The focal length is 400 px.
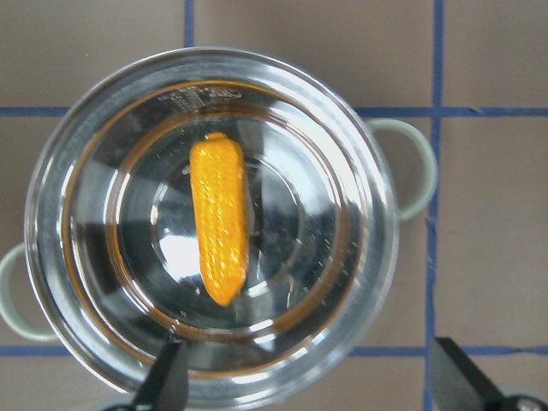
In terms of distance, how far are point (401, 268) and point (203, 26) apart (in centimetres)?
30.3

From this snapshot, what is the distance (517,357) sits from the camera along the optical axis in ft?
1.273

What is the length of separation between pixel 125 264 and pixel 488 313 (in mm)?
343

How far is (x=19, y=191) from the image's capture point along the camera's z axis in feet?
1.268

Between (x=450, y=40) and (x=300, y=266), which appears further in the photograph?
(x=450, y=40)

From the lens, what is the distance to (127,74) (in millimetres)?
260

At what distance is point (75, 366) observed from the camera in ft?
1.278

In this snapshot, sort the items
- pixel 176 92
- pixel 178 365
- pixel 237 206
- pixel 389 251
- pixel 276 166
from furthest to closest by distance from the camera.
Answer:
pixel 276 166, pixel 237 206, pixel 176 92, pixel 389 251, pixel 178 365

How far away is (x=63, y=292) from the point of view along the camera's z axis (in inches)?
10.58

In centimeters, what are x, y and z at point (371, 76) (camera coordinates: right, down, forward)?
(8.9, -12.2, 38.2)

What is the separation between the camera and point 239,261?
12.27 inches

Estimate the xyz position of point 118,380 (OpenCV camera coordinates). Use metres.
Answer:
(-0.107, 0.118, 0.262)

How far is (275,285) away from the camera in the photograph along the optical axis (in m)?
0.348

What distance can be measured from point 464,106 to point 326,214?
17.8 centimetres

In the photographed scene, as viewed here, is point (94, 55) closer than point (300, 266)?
No

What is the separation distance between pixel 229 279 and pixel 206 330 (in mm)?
58

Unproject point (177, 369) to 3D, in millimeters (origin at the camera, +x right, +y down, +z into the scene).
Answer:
(-34, 56, 132)

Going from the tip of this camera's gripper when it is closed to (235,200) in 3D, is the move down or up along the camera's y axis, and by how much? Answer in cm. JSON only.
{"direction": "up", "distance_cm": 6.2}

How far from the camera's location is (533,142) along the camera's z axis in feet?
1.256

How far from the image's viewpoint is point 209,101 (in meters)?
0.304

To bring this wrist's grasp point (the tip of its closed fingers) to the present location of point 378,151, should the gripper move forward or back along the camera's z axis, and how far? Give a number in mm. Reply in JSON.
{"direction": "forward", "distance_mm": 94}

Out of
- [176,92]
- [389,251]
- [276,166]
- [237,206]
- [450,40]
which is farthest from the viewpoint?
[450,40]

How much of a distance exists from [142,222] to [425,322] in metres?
0.283

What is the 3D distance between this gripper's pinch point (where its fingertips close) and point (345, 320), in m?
0.102

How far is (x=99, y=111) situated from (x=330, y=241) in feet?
0.663

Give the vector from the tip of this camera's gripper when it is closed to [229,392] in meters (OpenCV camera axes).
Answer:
(-0.043, 0.064, 0.098)

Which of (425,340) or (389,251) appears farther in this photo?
(425,340)
